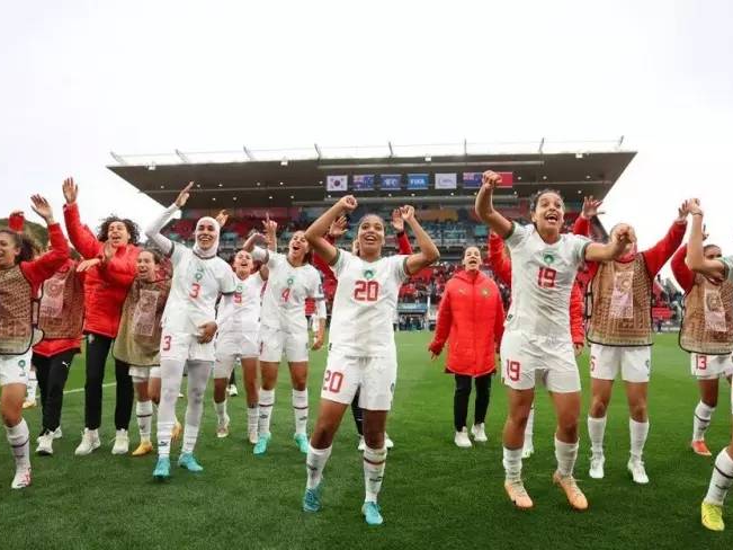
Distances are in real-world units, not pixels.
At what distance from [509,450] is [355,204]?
8.30ft

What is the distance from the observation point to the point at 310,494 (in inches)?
172

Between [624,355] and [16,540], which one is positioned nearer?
[16,540]

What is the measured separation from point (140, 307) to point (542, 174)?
42.3 m

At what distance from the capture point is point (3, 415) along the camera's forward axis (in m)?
4.88

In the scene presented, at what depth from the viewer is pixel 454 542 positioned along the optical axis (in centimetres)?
377

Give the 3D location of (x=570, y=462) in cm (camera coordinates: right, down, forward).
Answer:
(177, 163, 457)

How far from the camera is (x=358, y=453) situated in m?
6.29

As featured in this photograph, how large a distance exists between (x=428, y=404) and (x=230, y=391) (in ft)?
12.6

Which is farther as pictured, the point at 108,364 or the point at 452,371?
the point at 108,364

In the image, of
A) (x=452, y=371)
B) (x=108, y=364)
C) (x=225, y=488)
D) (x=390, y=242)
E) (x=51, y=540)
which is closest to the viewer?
(x=51, y=540)

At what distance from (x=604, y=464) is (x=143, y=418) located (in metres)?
5.26

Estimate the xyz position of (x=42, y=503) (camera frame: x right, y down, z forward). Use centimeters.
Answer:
(-278, 196, 459)

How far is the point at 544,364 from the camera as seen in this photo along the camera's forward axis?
4.44 meters

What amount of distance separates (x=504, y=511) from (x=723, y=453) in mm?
1746

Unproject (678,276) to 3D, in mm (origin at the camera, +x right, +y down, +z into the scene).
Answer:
(3605, 19, 6044)

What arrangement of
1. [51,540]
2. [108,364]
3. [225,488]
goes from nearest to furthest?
[51,540] → [225,488] → [108,364]

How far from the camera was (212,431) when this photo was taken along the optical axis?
742 cm

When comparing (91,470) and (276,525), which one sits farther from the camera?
(91,470)

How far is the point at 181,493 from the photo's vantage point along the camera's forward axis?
4.82 metres

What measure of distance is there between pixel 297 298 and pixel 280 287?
0.25m

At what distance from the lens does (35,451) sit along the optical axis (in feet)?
20.8

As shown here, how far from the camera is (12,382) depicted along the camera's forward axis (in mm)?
4952
